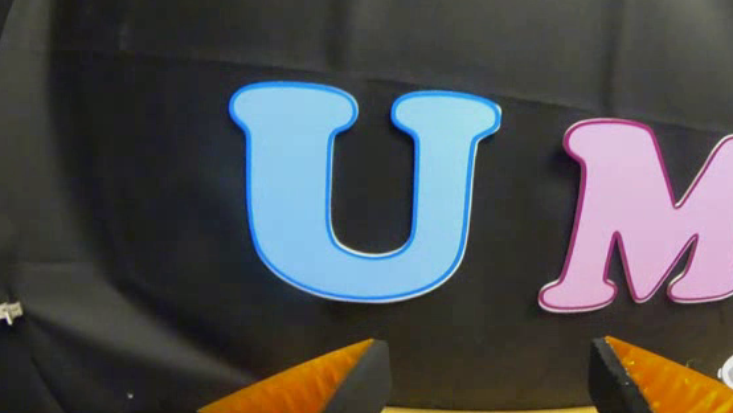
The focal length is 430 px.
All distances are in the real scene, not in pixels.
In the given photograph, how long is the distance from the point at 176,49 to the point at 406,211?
1.133 ft

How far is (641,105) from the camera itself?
367 mm

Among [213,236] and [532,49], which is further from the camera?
[213,236]

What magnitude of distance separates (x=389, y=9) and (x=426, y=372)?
0.53m

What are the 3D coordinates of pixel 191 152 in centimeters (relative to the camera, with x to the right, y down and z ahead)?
(-21.2, -6.3, 47.2)

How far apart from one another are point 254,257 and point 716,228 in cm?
57.2

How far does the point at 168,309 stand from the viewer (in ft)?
1.88

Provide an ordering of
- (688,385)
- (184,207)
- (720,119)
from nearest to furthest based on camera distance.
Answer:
(688,385), (720,119), (184,207)

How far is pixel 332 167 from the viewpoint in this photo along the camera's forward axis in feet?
1.47

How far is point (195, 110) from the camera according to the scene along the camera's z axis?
455 mm

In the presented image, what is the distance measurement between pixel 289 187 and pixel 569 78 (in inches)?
12.89

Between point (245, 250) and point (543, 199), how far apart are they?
353mm

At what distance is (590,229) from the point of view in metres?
0.42

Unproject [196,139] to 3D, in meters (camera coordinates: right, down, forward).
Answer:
(-0.204, -0.079, 0.465)

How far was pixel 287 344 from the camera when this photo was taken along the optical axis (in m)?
0.57

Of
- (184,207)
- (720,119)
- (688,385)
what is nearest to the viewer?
(688,385)

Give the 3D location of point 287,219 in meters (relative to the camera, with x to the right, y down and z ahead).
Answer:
(-0.089, 0.017, 0.471)

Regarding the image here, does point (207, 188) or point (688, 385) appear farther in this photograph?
point (207, 188)

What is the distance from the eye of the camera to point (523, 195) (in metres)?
0.43

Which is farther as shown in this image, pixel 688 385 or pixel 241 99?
pixel 241 99

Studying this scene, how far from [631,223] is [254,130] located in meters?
0.44

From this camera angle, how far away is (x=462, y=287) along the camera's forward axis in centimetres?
48.2

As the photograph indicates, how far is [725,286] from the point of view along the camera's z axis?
0.42m
